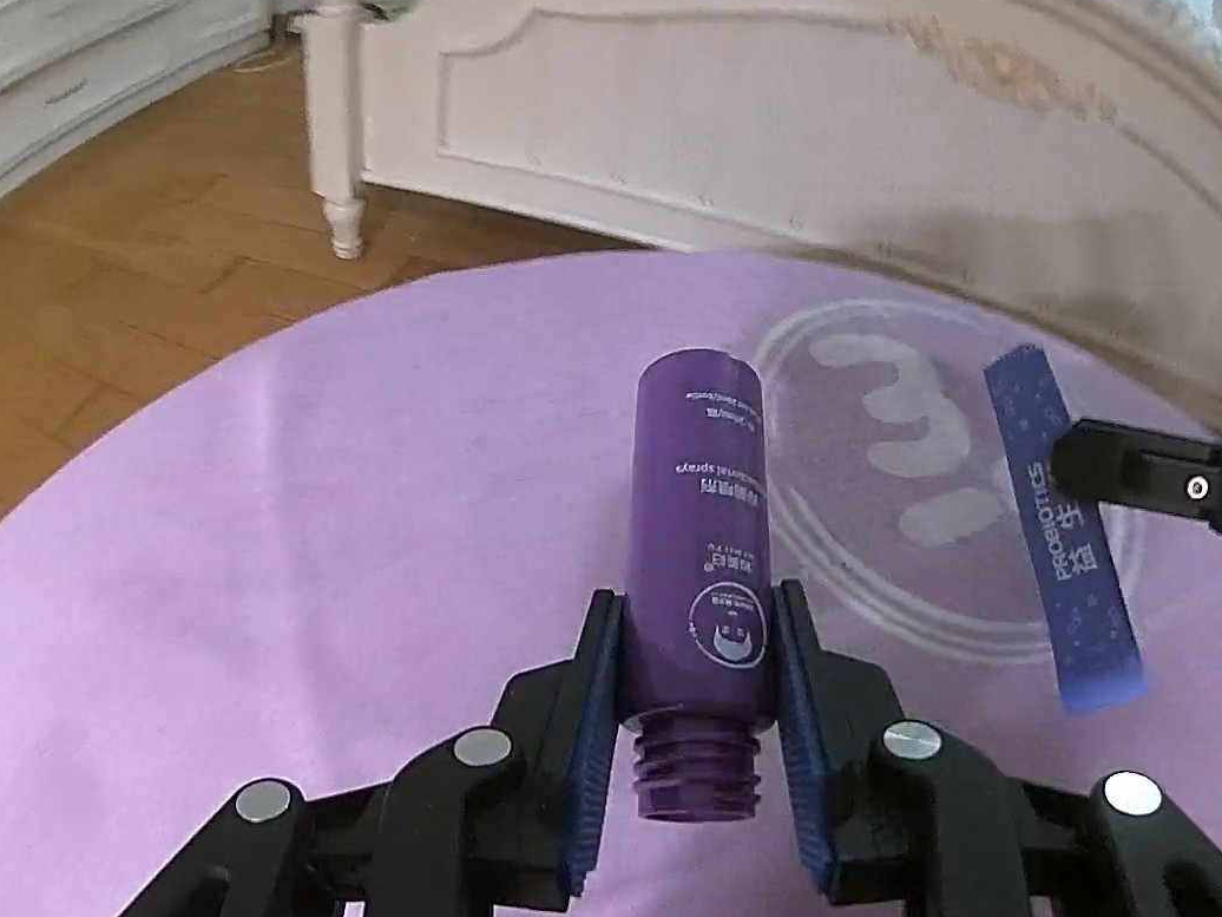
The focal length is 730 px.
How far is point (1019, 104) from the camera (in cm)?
83.0
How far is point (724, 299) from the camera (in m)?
0.264
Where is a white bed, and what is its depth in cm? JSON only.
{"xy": [833, 117], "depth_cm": 90.8}
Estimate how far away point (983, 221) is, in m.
0.955
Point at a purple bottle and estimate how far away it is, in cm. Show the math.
Location: (697, 518)
Edge pixels: (624, 588), (771, 583)
Apparent span = √((771 - 624)² + (588 - 583)²) = 147 px
Real span ≈ 2.4 cm
Distance from the camera = focal length × real span / apparent span = 730 × 2.4 / 147 = 11.9 cm
